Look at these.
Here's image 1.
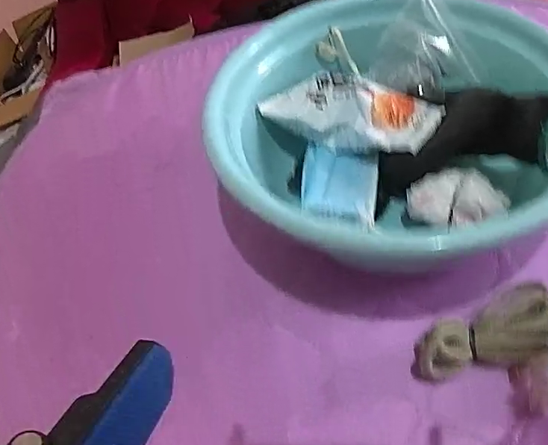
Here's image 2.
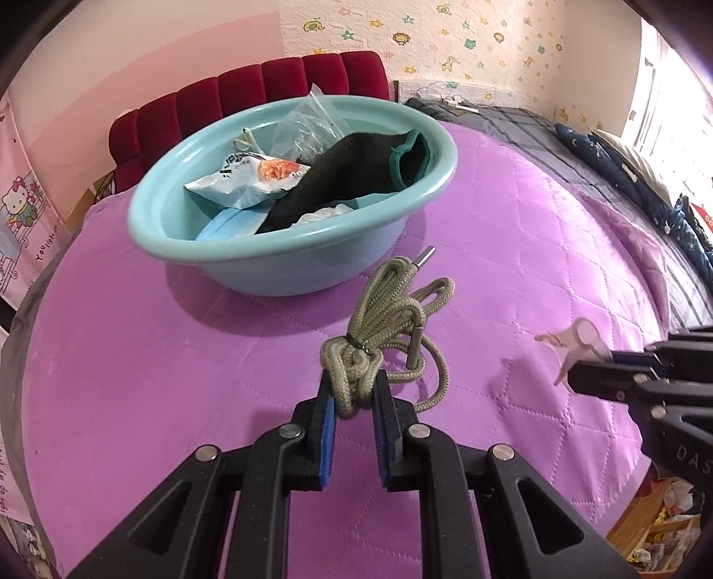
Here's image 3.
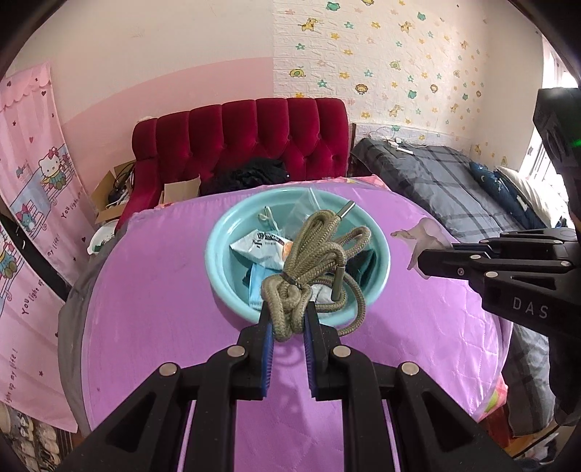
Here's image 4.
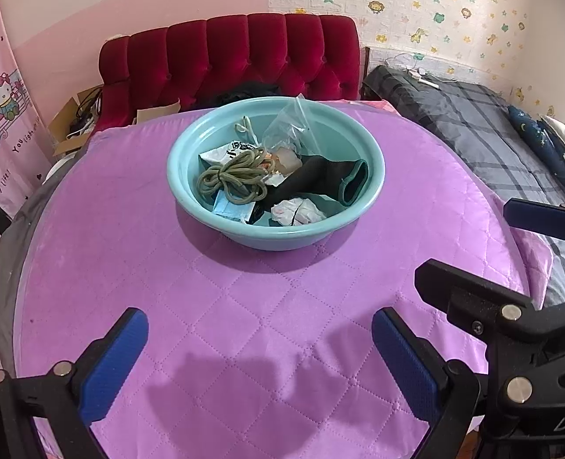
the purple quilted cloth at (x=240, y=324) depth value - 288 mm.
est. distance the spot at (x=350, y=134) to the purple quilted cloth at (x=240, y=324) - 295 mm.
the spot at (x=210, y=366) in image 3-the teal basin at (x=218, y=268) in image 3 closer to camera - The spot at (x=210, y=366) in image 3.
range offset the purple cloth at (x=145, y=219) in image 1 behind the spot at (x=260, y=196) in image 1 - 135 mm.
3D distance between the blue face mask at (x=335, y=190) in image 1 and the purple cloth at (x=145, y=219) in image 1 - 171 mm.
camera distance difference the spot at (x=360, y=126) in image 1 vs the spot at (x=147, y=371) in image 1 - 206 mm.
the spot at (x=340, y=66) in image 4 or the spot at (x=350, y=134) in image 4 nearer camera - The spot at (x=350, y=134) in image 4.
